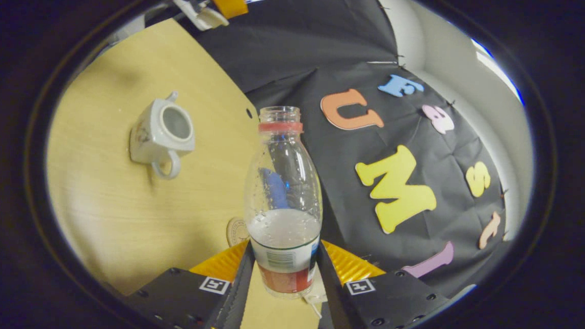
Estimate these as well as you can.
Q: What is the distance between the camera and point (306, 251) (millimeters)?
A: Approx. 107mm.
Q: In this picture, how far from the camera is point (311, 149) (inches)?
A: Approx. 28.6in.
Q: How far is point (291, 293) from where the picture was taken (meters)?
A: Approx. 0.115m.
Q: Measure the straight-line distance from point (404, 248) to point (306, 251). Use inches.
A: Approx. 24.9in.
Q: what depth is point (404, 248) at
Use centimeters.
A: Approx. 44.9cm.
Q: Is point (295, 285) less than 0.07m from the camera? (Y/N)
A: N.
